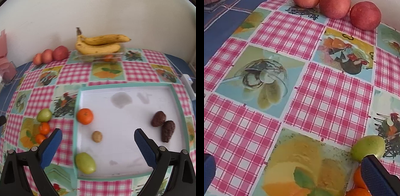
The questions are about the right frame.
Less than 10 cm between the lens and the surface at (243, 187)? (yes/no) no
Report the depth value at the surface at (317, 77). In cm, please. 29 cm or so.
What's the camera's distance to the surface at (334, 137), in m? The surface at (334, 137) sits about 0.24 m away.
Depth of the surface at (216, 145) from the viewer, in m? It's 0.21 m away.
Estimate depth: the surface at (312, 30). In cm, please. The camera is 35 cm from the surface at (312, 30).
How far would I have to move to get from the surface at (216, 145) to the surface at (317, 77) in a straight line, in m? I get 0.19 m.
